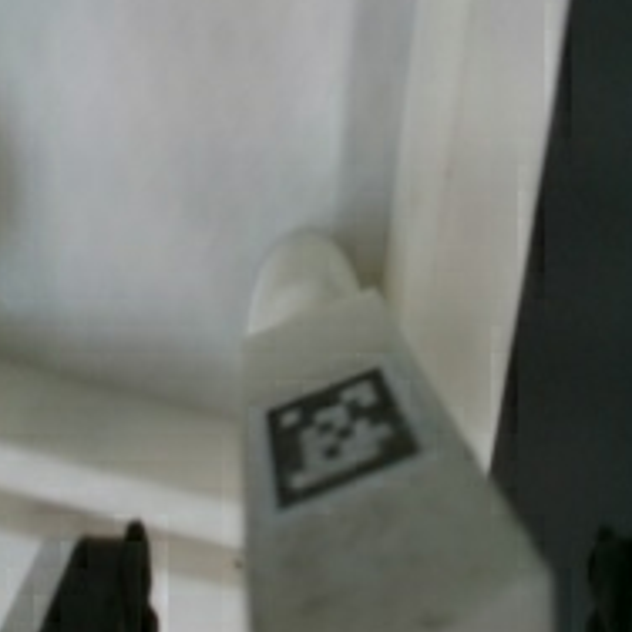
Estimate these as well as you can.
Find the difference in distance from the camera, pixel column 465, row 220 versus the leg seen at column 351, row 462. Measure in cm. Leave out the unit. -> 3.7
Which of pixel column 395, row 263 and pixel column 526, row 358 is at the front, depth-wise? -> pixel column 395, row 263
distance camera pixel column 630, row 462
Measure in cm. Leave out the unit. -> 16.1
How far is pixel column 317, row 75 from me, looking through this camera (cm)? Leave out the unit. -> 13.4
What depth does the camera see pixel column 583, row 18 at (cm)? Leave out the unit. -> 13.6
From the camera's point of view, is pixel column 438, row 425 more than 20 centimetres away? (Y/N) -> N
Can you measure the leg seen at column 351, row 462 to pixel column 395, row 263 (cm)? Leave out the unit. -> 5.7
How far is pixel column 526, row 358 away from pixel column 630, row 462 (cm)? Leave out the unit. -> 4.0
